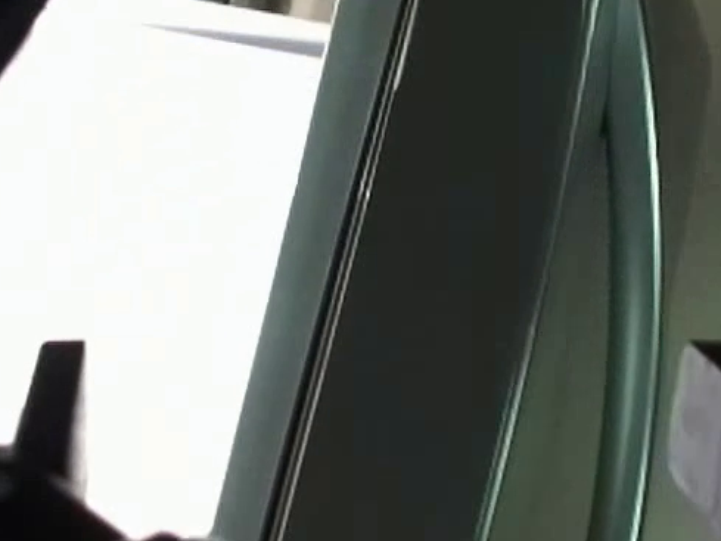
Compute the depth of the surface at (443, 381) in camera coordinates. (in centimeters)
Its depth is about 43.2 cm.
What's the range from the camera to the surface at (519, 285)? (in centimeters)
Maybe 42.1 cm.
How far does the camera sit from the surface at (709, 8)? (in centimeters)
The camera is 106.1 cm from the surface at (709, 8).
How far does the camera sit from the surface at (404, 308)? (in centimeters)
Its depth is about 43.7 cm.
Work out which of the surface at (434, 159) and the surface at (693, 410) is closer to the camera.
The surface at (693, 410) sits closer.
